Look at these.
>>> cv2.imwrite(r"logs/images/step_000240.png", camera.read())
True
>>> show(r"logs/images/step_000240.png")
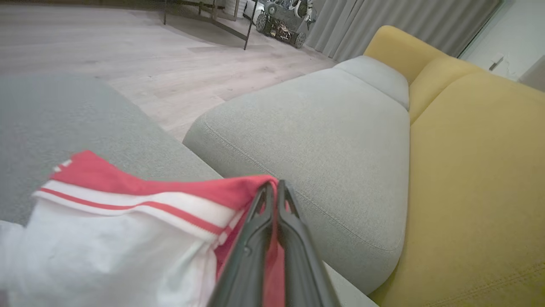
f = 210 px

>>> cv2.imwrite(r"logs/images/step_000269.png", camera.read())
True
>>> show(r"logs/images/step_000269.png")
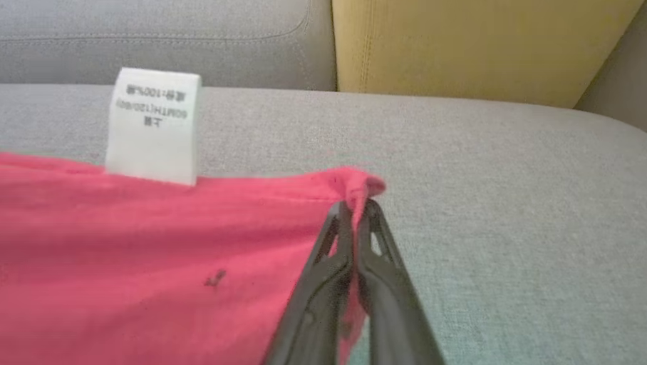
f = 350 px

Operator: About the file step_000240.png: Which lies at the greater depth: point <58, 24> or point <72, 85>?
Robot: point <58, 24>
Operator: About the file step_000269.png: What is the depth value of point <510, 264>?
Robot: around 172 mm
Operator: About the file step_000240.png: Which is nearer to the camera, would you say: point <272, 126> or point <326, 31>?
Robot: point <272, 126>
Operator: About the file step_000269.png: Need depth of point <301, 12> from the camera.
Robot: around 456 mm
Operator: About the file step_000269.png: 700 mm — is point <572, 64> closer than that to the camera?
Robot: yep
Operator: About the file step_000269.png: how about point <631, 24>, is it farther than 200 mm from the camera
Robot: yep
